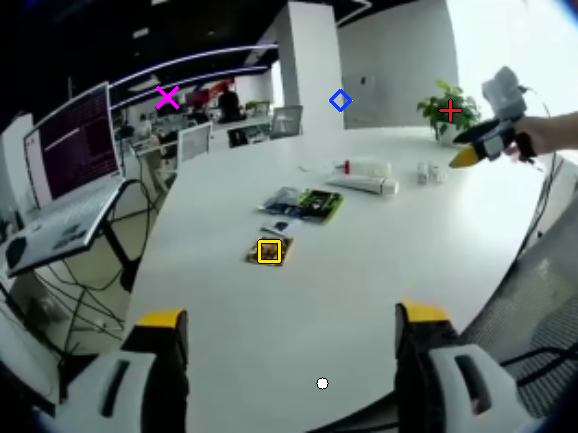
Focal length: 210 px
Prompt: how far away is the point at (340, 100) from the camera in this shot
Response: 109.9 in

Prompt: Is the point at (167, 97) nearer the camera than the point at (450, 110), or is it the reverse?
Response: the point at (450, 110)

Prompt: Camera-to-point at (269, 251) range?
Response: 13.2 in

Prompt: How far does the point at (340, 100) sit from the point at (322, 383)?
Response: 131.5 in

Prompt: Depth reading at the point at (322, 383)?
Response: 6.1 in

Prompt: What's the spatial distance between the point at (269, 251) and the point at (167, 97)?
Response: 224.6 in

